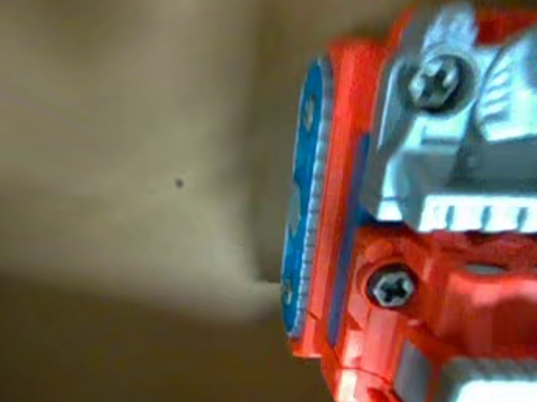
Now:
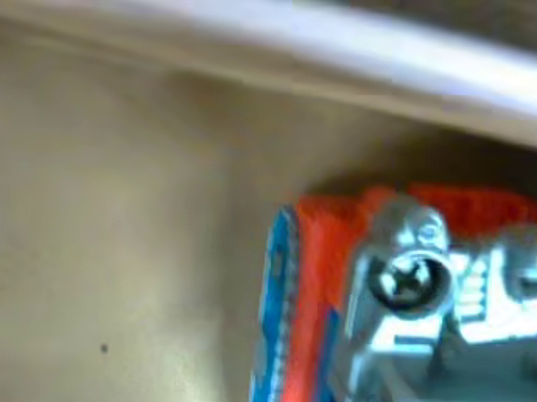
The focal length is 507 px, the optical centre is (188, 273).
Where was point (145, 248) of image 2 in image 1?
hidden
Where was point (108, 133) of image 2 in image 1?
out of view
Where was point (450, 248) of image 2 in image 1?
moved
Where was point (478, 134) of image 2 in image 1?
out of view
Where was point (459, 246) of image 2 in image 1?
moved
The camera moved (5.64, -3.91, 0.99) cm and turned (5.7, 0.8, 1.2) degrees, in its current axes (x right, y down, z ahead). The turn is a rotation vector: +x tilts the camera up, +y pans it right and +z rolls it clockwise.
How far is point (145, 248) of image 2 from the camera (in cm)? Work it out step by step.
In image 1: hidden, so can't triangulate
Depth by eye ≈ 14.5 cm
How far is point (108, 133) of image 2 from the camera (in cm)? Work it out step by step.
In image 1: out of view, so can't triangulate
Depth by eye ≈ 13.5 cm
